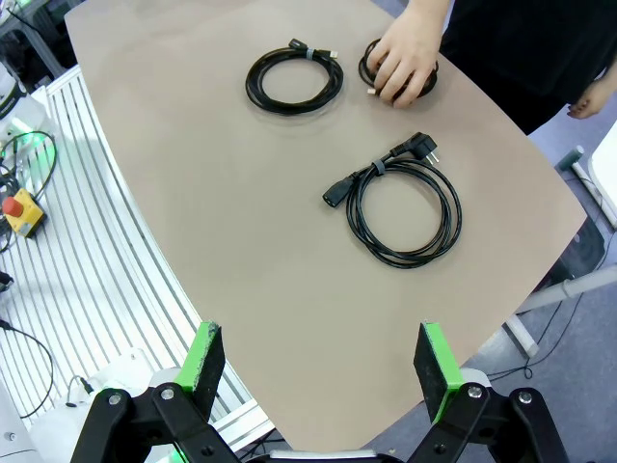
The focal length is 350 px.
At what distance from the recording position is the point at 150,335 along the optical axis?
21.67 inches

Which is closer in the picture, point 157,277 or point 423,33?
point 423,33

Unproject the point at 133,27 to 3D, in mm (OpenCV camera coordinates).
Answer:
(-394, -473, 598)

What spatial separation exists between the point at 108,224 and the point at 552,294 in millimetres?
1266

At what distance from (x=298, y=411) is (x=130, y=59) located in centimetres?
69.0

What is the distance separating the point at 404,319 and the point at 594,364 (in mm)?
1609

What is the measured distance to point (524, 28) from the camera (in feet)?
1.52

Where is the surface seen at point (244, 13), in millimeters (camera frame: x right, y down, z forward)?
(-135, -467, 600)

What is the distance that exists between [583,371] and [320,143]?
1.69m

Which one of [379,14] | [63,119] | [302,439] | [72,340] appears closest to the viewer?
[302,439]

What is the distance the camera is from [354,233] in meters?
0.45

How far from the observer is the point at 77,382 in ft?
1.69

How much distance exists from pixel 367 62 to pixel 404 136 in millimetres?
135

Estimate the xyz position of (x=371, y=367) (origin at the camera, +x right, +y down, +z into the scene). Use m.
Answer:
(0.076, 0.157, 0.403)

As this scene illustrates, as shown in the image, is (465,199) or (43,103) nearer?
(465,199)

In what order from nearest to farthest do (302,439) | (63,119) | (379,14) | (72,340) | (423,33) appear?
1. (302,439)
2. (423,33)
3. (72,340)
4. (379,14)
5. (63,119)

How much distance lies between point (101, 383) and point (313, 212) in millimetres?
482

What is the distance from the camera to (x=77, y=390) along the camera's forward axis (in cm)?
50.2

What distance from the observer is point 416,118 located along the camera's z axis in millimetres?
517

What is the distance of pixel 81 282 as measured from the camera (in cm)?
57.7

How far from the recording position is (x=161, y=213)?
18.15 inches

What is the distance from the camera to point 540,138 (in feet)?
5.32

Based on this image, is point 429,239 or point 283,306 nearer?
point 283,306
